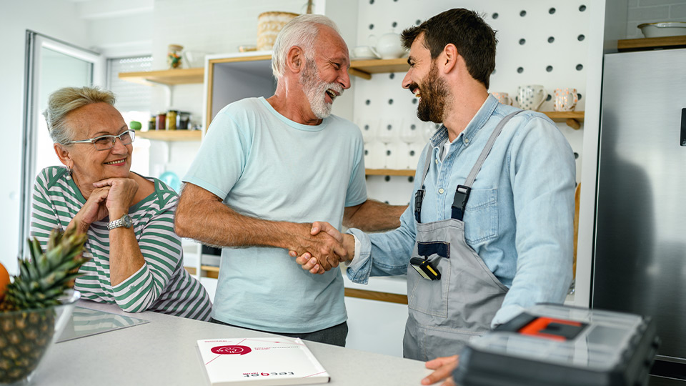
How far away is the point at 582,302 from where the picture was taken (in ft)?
7.80

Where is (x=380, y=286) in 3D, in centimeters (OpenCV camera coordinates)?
(19, 48, 281)

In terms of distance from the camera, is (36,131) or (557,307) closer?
(557,307)

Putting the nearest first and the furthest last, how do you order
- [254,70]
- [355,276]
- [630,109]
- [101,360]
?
[101,360], [355,276], [630,109], [254,70]

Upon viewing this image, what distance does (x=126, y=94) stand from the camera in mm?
5680

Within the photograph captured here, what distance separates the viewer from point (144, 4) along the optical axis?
5297mm

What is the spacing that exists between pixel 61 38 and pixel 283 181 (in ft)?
15.7

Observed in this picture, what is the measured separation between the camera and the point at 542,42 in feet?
9.51

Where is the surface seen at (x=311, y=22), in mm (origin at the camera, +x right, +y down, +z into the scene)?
(-107, -572, 1863)

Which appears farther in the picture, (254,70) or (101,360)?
(254,70)

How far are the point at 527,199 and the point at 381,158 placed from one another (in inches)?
83.0

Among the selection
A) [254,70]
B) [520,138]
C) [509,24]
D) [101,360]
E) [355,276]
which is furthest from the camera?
[254,70]

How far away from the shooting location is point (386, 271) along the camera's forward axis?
1.71m

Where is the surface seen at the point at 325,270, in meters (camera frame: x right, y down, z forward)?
(-0.05, 0.23, 1.64)

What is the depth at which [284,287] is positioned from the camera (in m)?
1.68

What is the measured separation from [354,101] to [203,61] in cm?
149

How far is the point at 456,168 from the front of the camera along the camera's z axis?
1452 millimetres

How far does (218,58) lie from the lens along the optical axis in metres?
3.59

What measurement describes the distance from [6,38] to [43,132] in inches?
35.8

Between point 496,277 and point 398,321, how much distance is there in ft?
4.75

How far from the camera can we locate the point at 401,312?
108 inches

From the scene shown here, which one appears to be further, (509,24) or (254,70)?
(254,70)

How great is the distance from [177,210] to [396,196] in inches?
70.1
